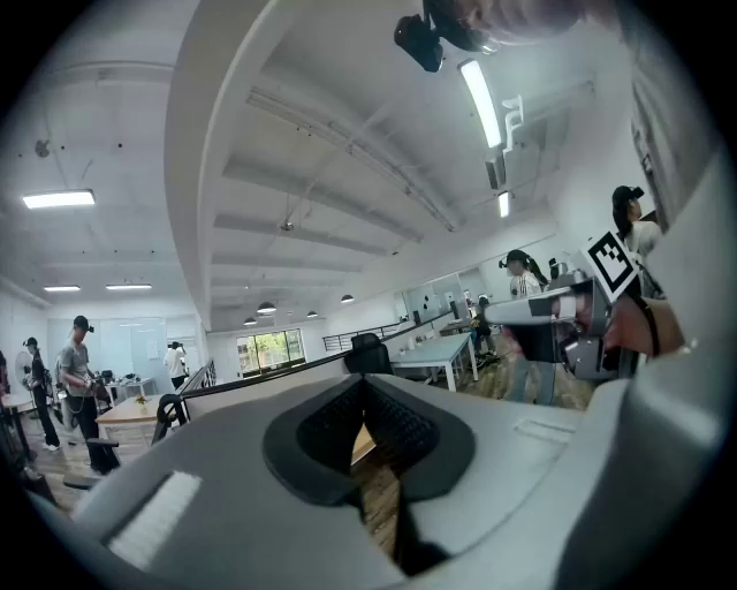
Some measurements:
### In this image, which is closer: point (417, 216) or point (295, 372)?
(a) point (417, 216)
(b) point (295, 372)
(b) point (295, 372)

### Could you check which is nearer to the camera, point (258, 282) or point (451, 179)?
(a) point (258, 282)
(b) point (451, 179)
(b) point (451, 179)

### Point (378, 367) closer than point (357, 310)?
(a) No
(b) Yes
(b) Yes

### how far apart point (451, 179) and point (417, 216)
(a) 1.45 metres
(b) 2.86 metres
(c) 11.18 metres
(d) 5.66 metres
(a) 1.45 metres

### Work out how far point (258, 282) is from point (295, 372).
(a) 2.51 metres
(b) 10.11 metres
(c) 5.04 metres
(c) 5.04 metres

